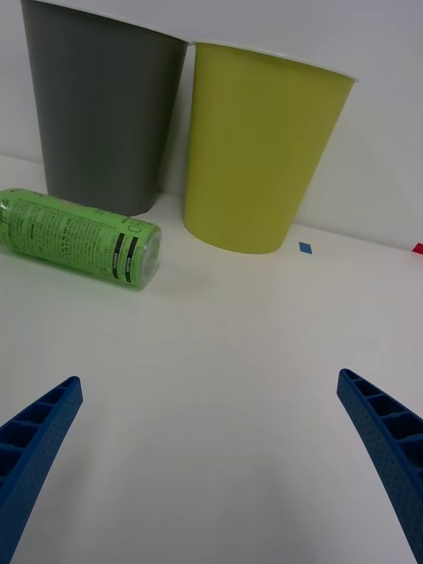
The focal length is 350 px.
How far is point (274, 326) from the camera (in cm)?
34.6
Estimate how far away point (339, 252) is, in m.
0.555
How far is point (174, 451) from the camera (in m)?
0.212
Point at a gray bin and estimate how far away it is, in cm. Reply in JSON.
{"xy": [103, 115], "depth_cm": 40.5}
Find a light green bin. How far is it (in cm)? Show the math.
Location: (261, 145)
Edges: (228, 249), (276, 58)
Span in pixels = √((276 − 228)² + (249 − 58)²) = 197 px
Actual span ≈ 22.6 cm
Distance from the camera = focal length × actual span ÷ span in pixels = 350 × 22.6 ÷ 197 = 40.2 cm
